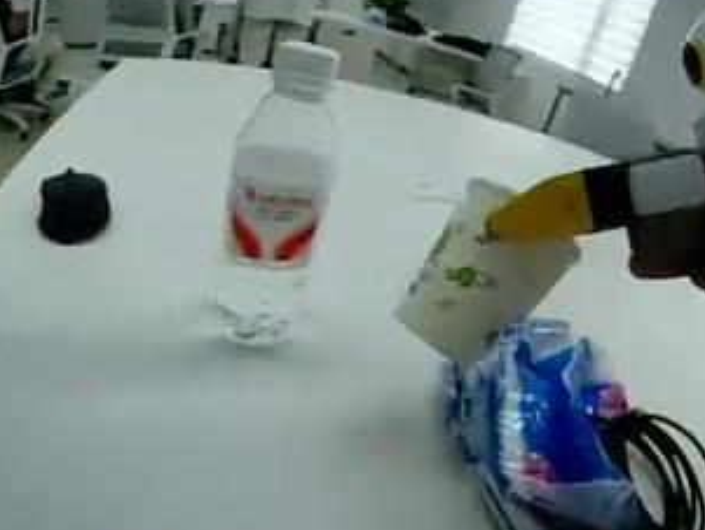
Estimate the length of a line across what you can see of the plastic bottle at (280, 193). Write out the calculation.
Actual size ≈ 5.1 cm
Edge pixels: (230, 184), (327, 203)
Size in pixels = √((327 - 230)² + (203 - 184)²) = 99 px
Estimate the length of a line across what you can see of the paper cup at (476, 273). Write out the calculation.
Actual size ≈ 5.5 cm
Edge pixels: (437, 243), (528, 313)
Size in pixels = √((528 - 437)² + (313 - 243)²) = 115 px
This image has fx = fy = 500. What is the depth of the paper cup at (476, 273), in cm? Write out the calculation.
Distance = focal length × actual size / size in pixels = 500 × 5.5 / 115 = 23.9 cm
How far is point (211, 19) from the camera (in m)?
2.413
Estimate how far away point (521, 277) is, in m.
0.219
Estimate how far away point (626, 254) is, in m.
0.647
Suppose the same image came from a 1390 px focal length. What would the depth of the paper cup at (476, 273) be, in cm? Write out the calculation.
Distance = focal length × actual size / size in pixels = 1390 × 5.5 / 115 = 66.5 cm
